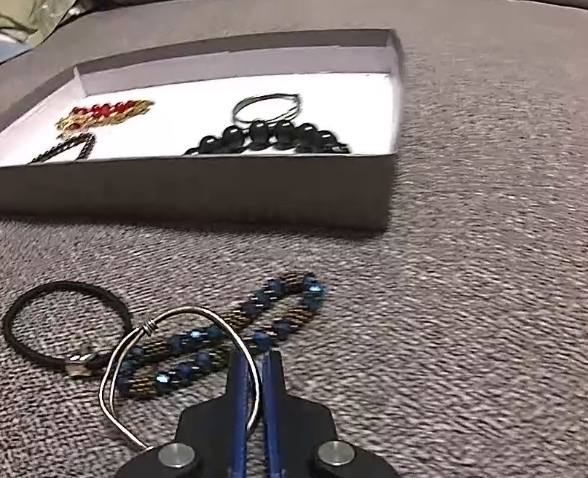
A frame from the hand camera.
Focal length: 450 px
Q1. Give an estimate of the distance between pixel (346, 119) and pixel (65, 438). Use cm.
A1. 22.3

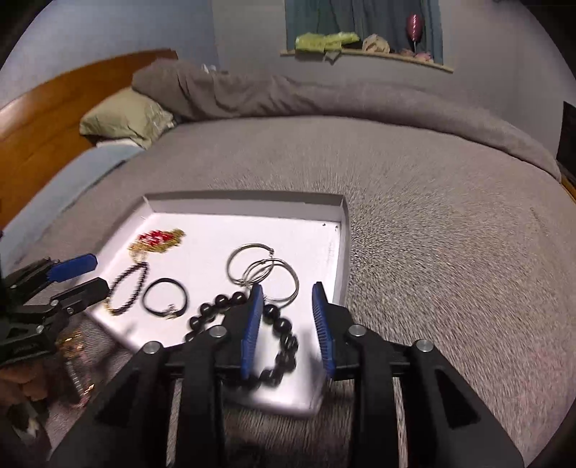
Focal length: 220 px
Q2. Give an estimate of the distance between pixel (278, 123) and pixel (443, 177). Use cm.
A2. 47.2

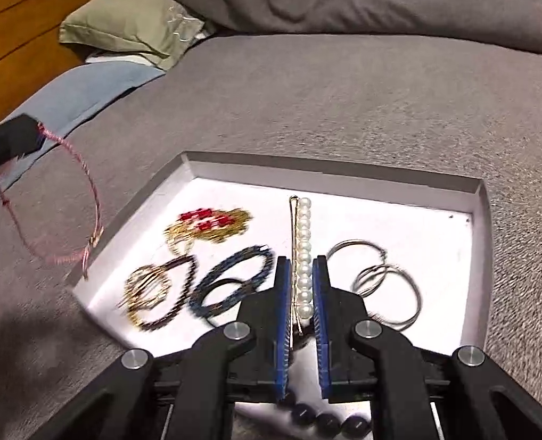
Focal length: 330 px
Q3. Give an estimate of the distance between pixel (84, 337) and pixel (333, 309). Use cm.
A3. 23.4

